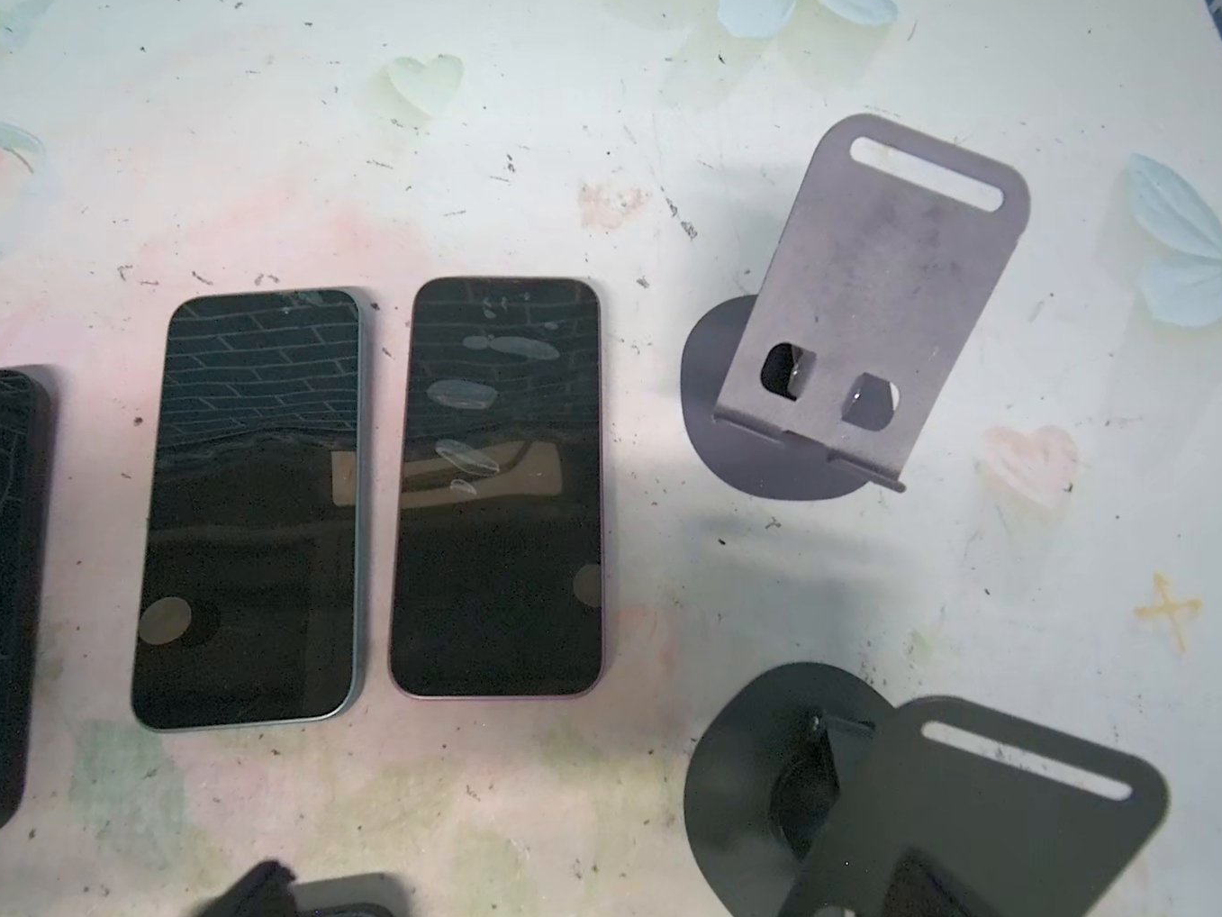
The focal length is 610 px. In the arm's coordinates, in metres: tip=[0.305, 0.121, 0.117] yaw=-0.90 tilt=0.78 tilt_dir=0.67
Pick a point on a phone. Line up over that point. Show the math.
Phone: pixel (498, 565)
Going straight down, the gripper lands at: (572, 813)
Error right in the image ≈ -0.025 m
Error up in the image ≈ 0.073 m
Image right, in the arm's axes = (cos(yaw), sin(yaw)) = (cos(-0.90), sin(-0.90)) = (0.622, -0.783)
Image up, in the arm's axes = (-sin(yaw), cos(yaw)) = (0.783, 0.622)
Move = error right × image right + error up × image up = -0.025 × (0.622, -0.783) + 0.073 × (0.783, 0.622) = (0.042, 0.065) m
Goal = tip + move = (0.305, 0.121) + (0.042, 0.065) = (0.347, 0.186) m
Distance to move = √(0.042² + 0.065²) = 0.077 m
Lined up before the move (within 0.02 m)? 0.077 ≥ 0.02, so no
